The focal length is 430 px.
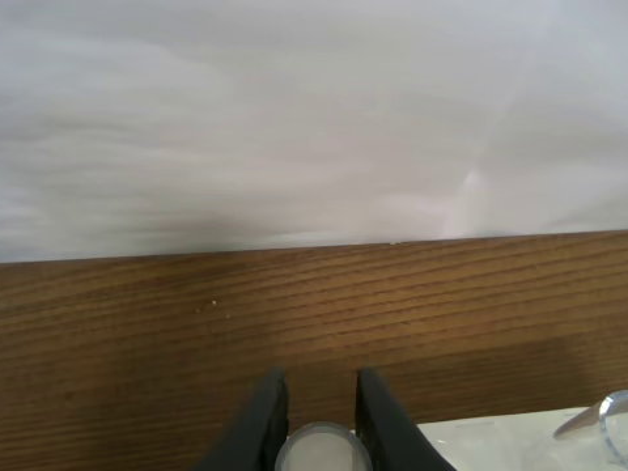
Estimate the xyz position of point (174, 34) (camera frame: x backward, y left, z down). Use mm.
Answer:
(-170, 56, -81)

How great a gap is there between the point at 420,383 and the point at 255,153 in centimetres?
14.6

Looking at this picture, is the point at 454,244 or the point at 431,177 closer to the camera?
the point at 431,177

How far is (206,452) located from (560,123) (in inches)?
9.71

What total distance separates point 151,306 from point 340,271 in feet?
0.367

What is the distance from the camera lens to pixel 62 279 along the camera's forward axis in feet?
0.808

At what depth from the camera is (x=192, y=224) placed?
24.9 cm

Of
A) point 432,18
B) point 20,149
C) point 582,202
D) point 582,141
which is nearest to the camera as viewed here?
point 432,18

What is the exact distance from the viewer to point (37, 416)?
19.5cm

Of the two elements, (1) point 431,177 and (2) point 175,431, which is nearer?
(2) point 175,431

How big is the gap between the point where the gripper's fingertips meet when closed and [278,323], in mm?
142

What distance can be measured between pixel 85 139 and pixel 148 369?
116 millimetres

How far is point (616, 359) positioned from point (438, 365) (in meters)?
0.106

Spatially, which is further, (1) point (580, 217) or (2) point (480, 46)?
(1) point (580, 217)

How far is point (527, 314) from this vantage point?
0.252m

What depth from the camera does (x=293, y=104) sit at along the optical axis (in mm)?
200

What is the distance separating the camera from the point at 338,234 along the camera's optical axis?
0.885ft

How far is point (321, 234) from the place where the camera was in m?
0.268

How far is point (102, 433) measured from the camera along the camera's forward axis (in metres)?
0.192

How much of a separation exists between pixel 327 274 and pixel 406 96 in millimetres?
113

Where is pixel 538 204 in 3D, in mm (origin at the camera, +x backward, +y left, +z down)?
(-277, -148, -20)

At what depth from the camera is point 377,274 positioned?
0.263 metres

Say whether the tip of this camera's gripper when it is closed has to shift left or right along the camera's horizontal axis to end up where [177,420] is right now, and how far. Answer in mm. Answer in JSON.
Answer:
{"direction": "left", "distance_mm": 65}

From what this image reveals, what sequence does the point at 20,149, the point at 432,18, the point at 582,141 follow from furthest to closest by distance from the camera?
the point at 582,141 > the point at 20,149 > the point at 432,18

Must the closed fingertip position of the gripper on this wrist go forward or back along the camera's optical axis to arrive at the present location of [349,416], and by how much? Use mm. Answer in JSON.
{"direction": "back", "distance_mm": 23}

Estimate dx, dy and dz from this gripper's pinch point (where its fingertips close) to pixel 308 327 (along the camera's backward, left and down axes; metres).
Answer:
(-0.138, 0.004, 0.015)

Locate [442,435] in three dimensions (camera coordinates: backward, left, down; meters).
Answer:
(-0.201, -0.062, 0.095)
